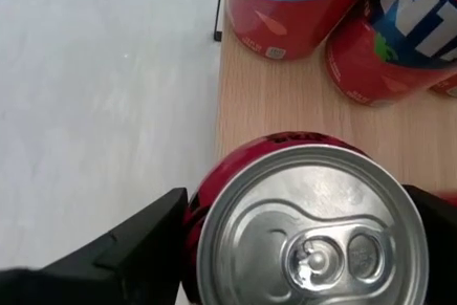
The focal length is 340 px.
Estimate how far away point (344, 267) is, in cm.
7.5
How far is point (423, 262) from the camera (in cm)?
7.8
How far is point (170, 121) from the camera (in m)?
0.34
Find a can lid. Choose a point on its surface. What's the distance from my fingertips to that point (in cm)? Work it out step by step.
Where the fingertips would meet: at (297, 210), depth: about 10.9 cm
Can lid: at (312, 252), depth: about 7.5 cm
Ahead = object depth - fingertip depth = 7.5 - 10.9 = -3.4 cm
Right of the fingertips: about 0.0 cm
Down from the fingertips: about 0.3 cm
Distance = sqrt(ahead^2 + right^2 + down^2) = sqrt((-3.4)^2 + 0.0^2 + 0.3^2) = 3.4 cm
